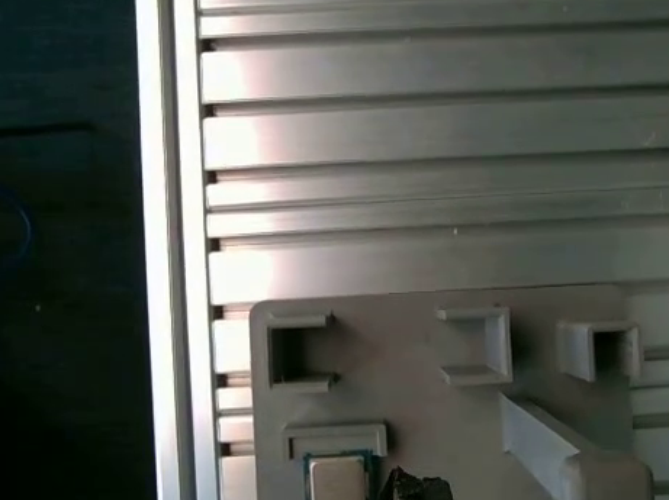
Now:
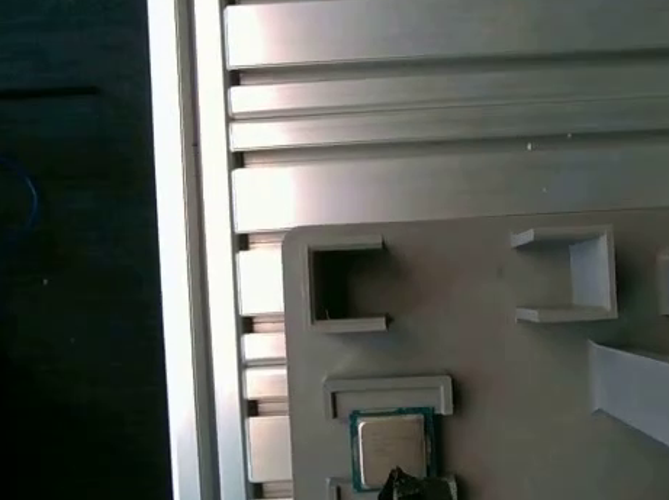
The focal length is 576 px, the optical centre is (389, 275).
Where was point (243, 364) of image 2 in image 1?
[217, 413]
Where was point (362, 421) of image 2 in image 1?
[313, 461]
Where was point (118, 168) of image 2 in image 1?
[109, 200]
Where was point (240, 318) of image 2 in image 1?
[215, 375]
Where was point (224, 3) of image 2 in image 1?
[203, 115]
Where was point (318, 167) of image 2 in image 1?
[280, 250]
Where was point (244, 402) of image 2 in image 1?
[218, 444]
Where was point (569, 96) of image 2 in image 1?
[486, 192]
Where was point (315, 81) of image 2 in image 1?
[278, 180]
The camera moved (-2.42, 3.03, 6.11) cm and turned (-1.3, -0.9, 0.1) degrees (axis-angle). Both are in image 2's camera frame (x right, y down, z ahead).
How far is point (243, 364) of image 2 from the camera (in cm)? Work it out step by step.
In image 1: (217, 413)
Lens distortion: small
With the camera's turn undone = (217, 413) rotated by (1.3, 0.9, -0.1) degrees = (228, 399)
Shift in y = 399 - 364 = 35 px
Pixels from centre = 399 - 275 = 124 px
Depth = (focal length · move down - pixels from centre · move ahead) / shift = (576 · 3.03 - 124 · 6.11) / 35 = (1745.28 - 757.64) / 35 = 987.64 / 35 = 28.2 cm
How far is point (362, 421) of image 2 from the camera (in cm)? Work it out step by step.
In image 1: (313, 461)
Lens distortion: small
With the camera's turn undone = (313, 461) rotated by (1.3, 0.9, -0.1) degrees = (323, 446)
Shift in x = 323 - 362 = -39 px
Pixels from centre = 323 - 389 = -66 px
Depth = (focal length · move right - pixels from centre · move ahead) / shift = (576 · (-2.42) - (-66) · 6.11) / (-39) = (-1393.92 - (-403.26)) / (-39) = -990.66 / (-39) = 25.4 cm
